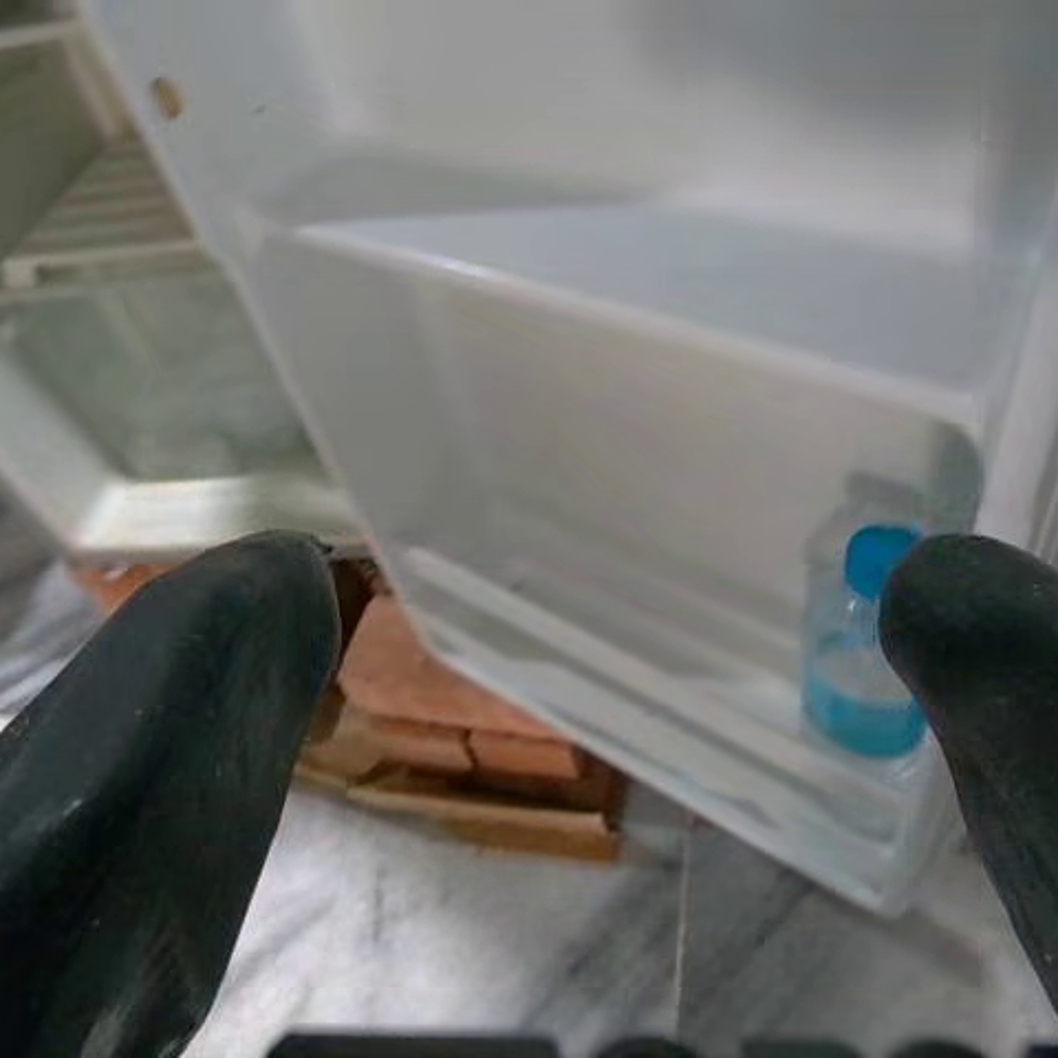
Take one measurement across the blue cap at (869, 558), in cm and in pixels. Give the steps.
Actual span ≈ 3.0 cm
Opposite edges: (850, 586), (894, 525)
Apparent span = √((894 − 850)² + (586 − 525)²) = 75 px
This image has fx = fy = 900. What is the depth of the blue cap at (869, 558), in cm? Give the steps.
Distance = focal length × actual span / apparent span = 900 × 3.0 / 75 = 36.0 cm
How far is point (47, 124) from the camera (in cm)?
79.6
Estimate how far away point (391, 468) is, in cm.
52.3
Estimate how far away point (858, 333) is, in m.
0.26
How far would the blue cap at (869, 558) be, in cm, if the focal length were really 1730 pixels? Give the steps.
Distance = focal length × actual span / apparent span = 1730 × 3.0 / 75 = 69.2 cm
